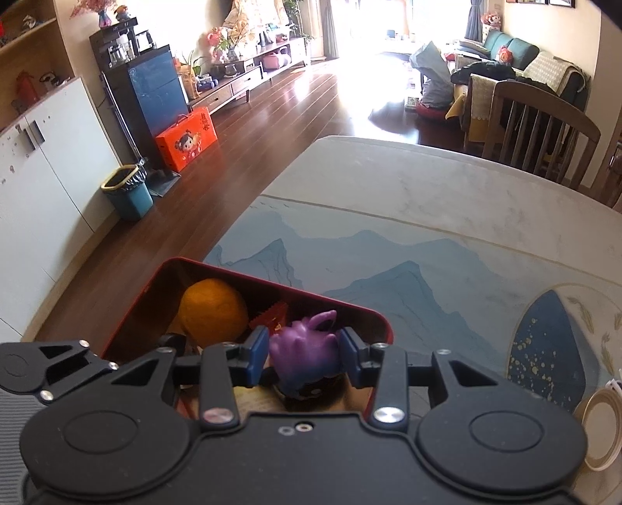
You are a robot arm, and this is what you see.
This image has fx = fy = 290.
- Checking: how far is the spot at column 486, row 366 from my camera right now?
1: 0.2 m
2: 0.3 m
- 1
- Of the purple toy located at column 303, row 346 and the spot at column 253, row 44, which is a longer way from the camera?
1: the spot at column 253, row 44
2: the purple toy located at column 303, row 346
- 1
- Which of the spot at column 226, row 225 or the spot at column 219, row 149 is the shorter distance from the camera?
1: the spot at column 226, row 225
2: the spot at column 219, row 149
- 1
- Please compute the straight-line distance between the spot at column 187, row 107 and the purple toy located at column 303, row 346.
1: 1.2 m
2: 4.3 m
3: 2.3 m
4: 0.6 m
- 3
- Range to the spot at column 219, row 289?
1: 0.2 m
2: 0.1 m
- 1
